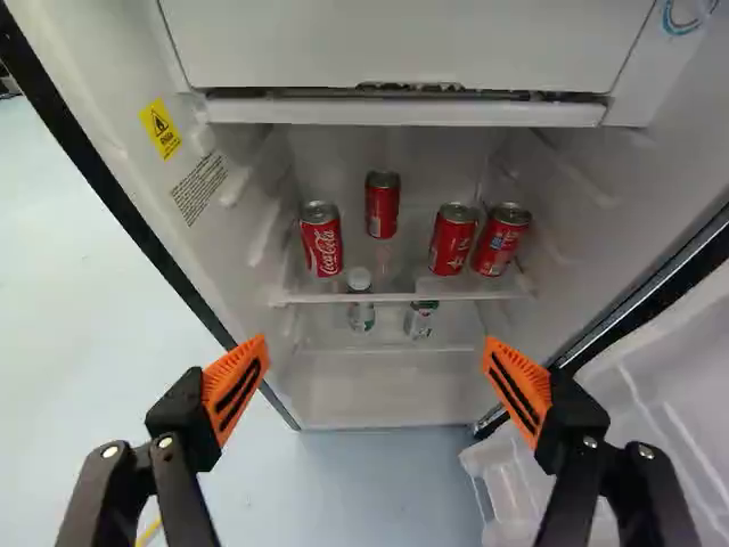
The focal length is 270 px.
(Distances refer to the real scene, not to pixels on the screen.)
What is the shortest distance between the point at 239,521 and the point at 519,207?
2.505ft

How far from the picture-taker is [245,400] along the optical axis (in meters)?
0.151

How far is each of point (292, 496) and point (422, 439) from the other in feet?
0.995

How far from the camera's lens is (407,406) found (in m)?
0.652

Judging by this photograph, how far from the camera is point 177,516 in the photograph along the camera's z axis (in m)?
0.081

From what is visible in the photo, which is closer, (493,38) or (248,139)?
(493,38)

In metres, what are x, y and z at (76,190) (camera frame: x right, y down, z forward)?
(-1.469, -0.463, 1.291)

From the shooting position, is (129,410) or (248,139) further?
(129,410)

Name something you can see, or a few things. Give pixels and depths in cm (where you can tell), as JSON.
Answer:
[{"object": "light-coloured container", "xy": [419, 319], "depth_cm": 49.8}, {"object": "small clear bottle", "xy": [361, 315]}]

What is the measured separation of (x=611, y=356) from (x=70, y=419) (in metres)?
1.066

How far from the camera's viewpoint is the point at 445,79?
8.07 inches

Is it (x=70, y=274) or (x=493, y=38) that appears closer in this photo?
(x=493, y=38)

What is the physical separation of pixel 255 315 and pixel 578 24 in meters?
0.399

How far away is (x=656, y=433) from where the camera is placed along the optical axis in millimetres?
185

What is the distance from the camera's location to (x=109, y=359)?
2.441ft

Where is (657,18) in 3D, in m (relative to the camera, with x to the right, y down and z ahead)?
(0.198, -0.188, 0.176)

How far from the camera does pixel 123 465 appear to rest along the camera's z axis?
0.098 metres

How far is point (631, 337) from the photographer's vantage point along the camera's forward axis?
0.675 feet
